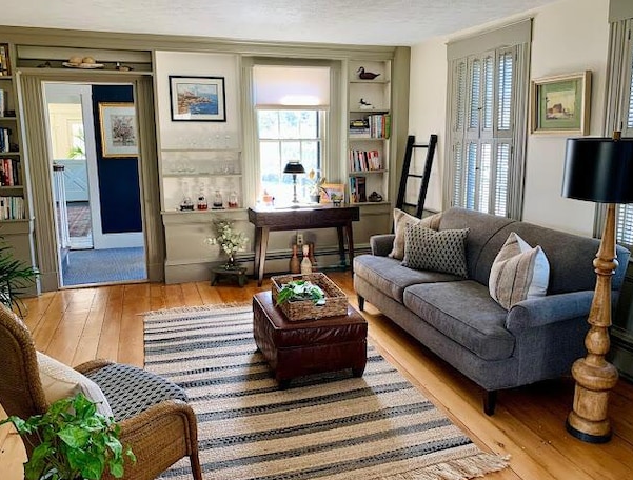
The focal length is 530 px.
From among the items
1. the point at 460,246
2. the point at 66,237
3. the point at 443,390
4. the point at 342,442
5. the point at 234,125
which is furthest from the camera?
the point at 66,237

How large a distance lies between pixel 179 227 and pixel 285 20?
230 centimetres

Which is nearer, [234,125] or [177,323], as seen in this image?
[177,323]

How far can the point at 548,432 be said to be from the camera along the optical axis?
2701 mm

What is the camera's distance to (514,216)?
4.11 metres

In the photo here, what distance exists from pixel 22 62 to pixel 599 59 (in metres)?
4.64

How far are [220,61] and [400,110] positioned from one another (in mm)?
1931

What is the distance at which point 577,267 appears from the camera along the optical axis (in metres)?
3.04

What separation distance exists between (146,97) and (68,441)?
4405mm

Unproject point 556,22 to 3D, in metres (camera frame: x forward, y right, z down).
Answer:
(3.65, 1.65, -1.50)

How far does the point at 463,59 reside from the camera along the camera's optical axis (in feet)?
15.2

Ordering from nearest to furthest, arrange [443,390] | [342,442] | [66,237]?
[342,442], [443,390], [66,237]

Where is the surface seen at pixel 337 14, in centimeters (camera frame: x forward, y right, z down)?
(400, 16, -170)

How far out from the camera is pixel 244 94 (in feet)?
17.6

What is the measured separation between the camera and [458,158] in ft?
15.7

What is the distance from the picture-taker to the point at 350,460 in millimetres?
2464

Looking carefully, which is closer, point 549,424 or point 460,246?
point 549,424

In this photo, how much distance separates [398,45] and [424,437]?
4.17 metres

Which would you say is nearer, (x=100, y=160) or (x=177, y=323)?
(x=177, y=323)

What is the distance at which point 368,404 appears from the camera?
9.70 feet

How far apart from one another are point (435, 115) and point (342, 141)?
1049 mm

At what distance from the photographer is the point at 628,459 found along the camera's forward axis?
247 cm

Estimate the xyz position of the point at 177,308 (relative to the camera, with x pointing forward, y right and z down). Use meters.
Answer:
(4.62, -1.21, 0.60)
